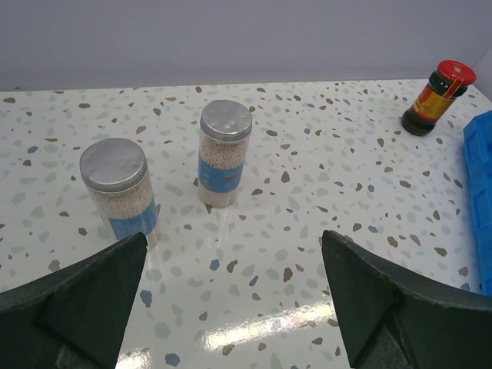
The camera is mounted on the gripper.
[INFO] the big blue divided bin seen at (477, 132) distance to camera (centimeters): 56
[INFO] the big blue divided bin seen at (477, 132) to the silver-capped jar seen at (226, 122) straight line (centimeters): 51
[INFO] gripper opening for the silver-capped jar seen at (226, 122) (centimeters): 6
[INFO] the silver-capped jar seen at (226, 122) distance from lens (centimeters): 33
